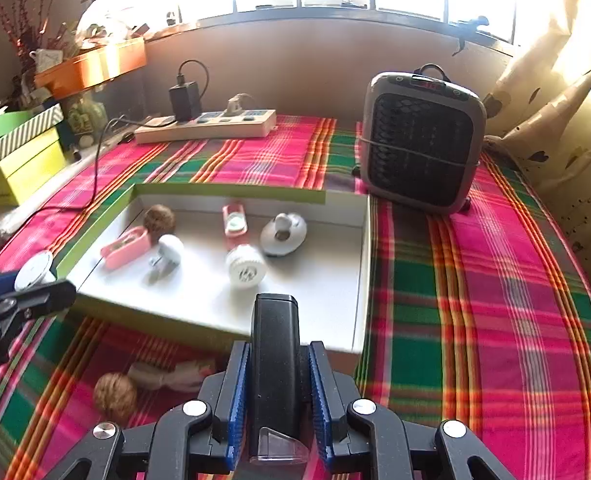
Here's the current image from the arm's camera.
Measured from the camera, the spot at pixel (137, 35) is 0.488 metres away.
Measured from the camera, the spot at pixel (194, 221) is 0.281 metres away.
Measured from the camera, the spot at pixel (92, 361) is 0.167 metres away.
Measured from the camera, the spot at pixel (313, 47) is 0.495 metres away.
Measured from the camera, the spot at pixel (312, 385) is 0.092 metres away.
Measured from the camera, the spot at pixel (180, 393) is 0.155 metres away.
